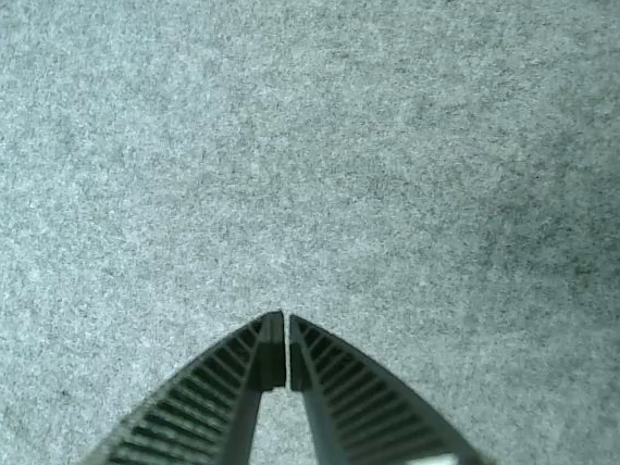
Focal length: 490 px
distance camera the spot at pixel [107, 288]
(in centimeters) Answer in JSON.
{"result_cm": 30.9}
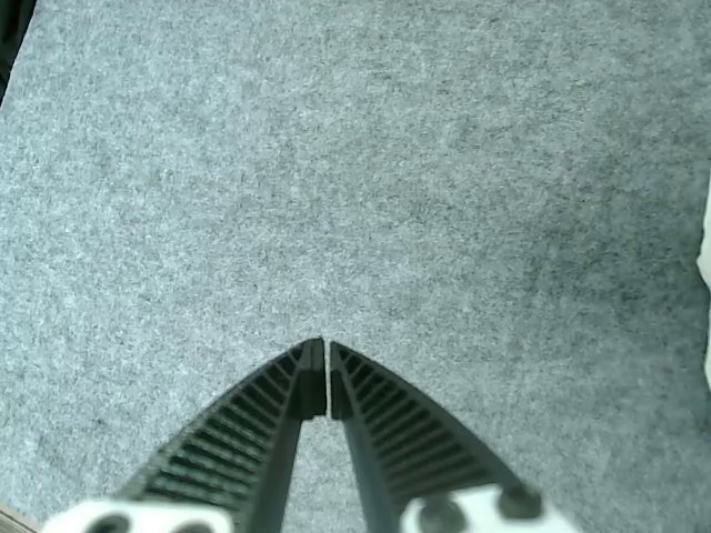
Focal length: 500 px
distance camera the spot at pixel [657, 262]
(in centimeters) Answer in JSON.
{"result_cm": 23.7}
